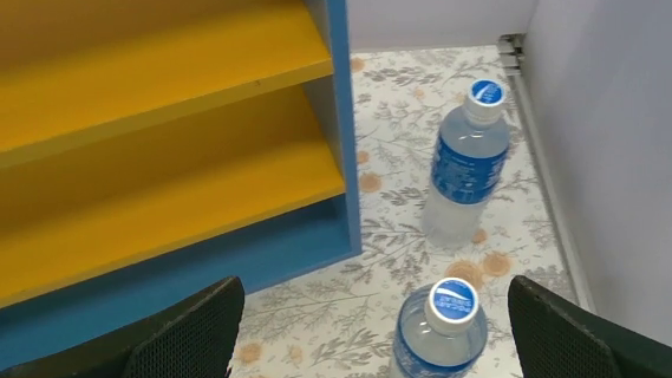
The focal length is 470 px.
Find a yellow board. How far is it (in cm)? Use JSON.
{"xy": [92, 209], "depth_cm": 37.3}
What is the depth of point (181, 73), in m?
0.26
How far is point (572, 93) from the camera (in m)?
0.55
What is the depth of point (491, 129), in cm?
36.4
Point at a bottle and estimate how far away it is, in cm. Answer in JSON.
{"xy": [442, 326], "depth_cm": 27.1}
